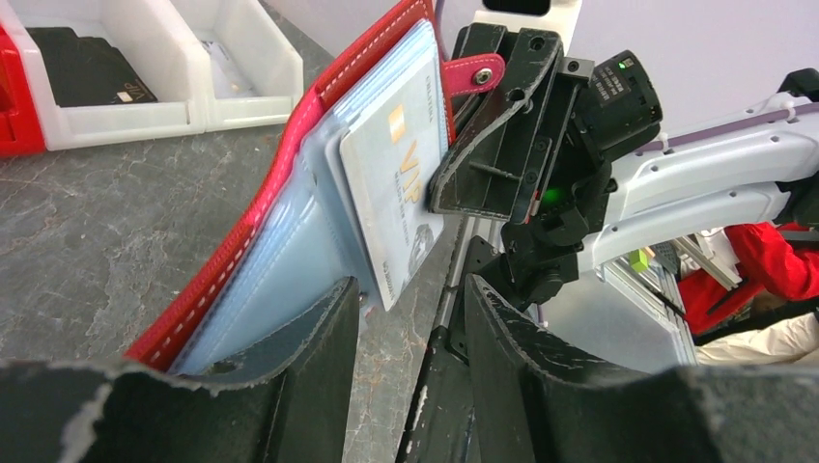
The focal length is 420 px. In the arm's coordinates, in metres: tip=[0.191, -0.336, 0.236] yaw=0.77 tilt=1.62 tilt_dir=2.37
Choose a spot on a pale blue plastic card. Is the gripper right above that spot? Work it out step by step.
Pale blue plastic card: pixel (396, 183)
Going straight down, the gripper lands at: (238, 445)
Error right in the image ≈ -0.019 m (as if seen from straight overhead; perspective puts the point's pixel right of the landing spot)
Error up in the image ≈ 0.024 m
Image right, in the arm's axes = (cos(yaw), sin(yaw)) = (cos(0.77), sin(0.77)) = (0.718, 0.696)
Image up, in the arm's axes = (-sin(yaw), cos(yaw)) = (-0.696, 0.718)
Move = error right × image right + error up × image up = -0.019 × (0.718, 0.696) + 0.024 × (-0.696, 0.718) = (-0.030, 0.004) m
Goal = tip + move = (0.191, -0.336) + (-0.030, 0.004) = (0.161, -0.332) m
Distance to move = √((-0.030)² + 0.004²) = 0.030 m
Lined up (within 0.02 m)? 0.030 ≥ 0.02, so no
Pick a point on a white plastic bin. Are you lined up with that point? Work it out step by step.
White plastic bin: pixel (126, 121)
Going straight down, the gripper lands at: (238, 445)
Error right in the image ≈ -0.161 m
Error up in the image ≈ 0.205 m
Image right, in the arm's axes = (cos(yaw), sin(yaw)) = (cos(0.77), sin(0.77)) = (0.718, 0.696)
Image up, in the arm's axes = (-sin(yaw), cos(yaw)) = (-0.696, 0.718)
Move = error right × image right + error up × image up = -0.161 × (0.718, 0.696) + 0.205 × (-0.696, 0.718) = (-0.258, 0.035) m
Goal = tip + move = (0.191, -0.336) + (-0.258, 0.035) = (-0.067, -0.301) m
Distance to move = √((-0.258)² + 0.035²) = 0.260 m
Lined up (within 0.02 m)? 0.260 ≥ 0.02, so no
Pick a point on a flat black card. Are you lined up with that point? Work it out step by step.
Flat black card: pixel (87, 68)
Going straight down, the gripper lands at: (238, 445)
Error right in the image ≈ -0.217 m
Error up in the image ≈ 0.270 m
Image right, in the arm's axes = (cos(yaw), sin(yaw)) = (cos(0.77), sin(0.77)) = (0.718, 0.696)
Image up, in the arm's axes = (-sin(yaw), cos(yaw)) = (-0.696, 0.718)
Move = error right × image right + error up × image up = -0.217 × (0.718, 0.696) + 0.270 × (-0.696, 0.718) = (-0.344, 0.043) m
Goal = tip + move = (0.191, -0.336) + (-0.344, 0.043) = (-0.153, -0.293) m
Distance to move = √((-0.344)² + 0.043²) = 0.347 m
Lined up (within 0.02 m)? 0.347 ≥ 0.02, so no
